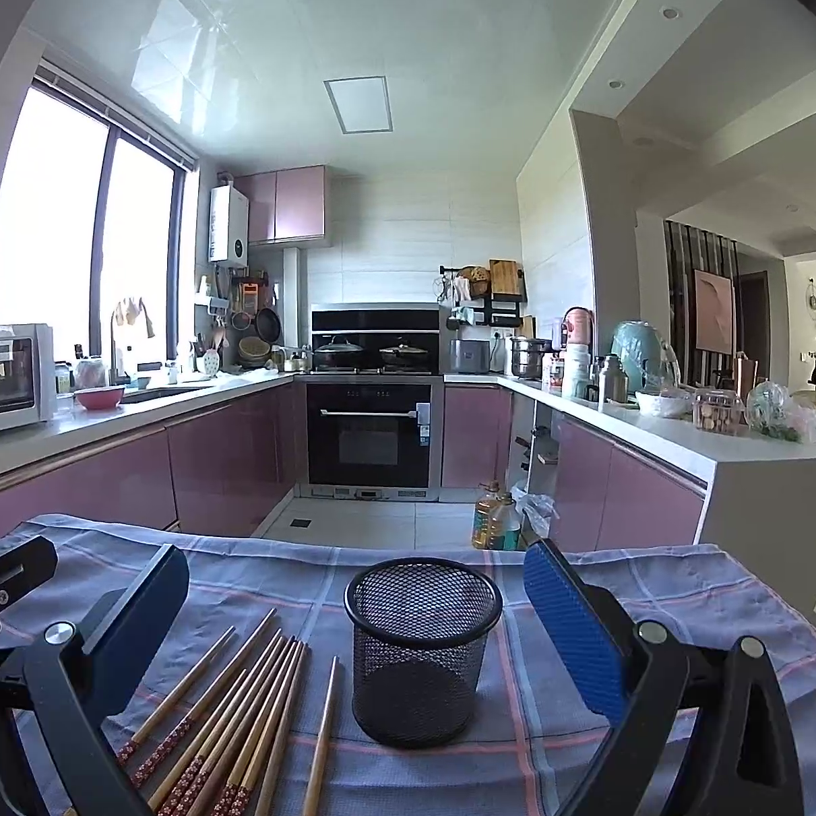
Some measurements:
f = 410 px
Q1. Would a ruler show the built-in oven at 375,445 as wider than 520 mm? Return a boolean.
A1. true

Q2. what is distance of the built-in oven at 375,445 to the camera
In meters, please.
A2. about 2.509 m

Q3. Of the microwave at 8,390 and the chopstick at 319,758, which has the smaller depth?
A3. the chopstick

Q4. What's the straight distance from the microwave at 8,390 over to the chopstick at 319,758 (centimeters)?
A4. about 97.1 cm

